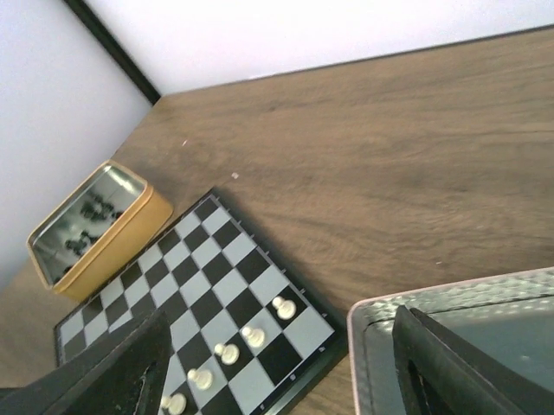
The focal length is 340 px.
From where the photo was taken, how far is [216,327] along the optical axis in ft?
1.06

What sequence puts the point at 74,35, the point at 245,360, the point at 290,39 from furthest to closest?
the point at 74,35 > the point at 290,39 > the point at 245,360

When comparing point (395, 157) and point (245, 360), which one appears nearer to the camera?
point (245, 360)

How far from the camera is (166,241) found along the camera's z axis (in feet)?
1.43

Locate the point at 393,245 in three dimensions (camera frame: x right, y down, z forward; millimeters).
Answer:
(110, 36, 313)

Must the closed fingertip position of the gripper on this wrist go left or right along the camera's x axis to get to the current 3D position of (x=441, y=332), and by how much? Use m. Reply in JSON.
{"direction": "right", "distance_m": 0.034}

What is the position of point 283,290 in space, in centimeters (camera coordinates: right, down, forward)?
(0.8, 7.7, 31.6)

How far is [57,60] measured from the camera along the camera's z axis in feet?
2.26

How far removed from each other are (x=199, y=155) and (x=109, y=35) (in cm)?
42.5

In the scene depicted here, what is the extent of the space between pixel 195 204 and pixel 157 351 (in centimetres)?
38.4

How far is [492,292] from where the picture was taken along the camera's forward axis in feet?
0.76

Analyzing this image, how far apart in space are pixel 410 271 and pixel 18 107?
0.74 m

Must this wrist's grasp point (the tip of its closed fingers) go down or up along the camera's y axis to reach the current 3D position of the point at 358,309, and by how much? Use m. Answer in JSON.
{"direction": "down", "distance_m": 0.040}

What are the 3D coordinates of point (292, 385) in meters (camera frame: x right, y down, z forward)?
(0.013, 0.138, 0.261)

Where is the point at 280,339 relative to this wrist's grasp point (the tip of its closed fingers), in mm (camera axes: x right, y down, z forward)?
(2, 79, 193)

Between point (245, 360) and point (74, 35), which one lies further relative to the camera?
point (74, 35)

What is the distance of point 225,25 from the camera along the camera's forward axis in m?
0.61

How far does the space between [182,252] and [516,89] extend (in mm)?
418

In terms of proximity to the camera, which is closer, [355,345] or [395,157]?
[355,345]

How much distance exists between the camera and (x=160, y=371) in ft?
0.28

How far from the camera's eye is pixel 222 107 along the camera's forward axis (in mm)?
636

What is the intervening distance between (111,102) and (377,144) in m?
0.66

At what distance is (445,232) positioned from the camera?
0.979 ft

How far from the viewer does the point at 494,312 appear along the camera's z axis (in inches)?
9.42

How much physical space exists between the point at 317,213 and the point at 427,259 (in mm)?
126

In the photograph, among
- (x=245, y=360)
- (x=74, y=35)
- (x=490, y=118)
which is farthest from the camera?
(x=74, y=35)

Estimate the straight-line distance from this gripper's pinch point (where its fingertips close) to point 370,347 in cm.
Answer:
19.9
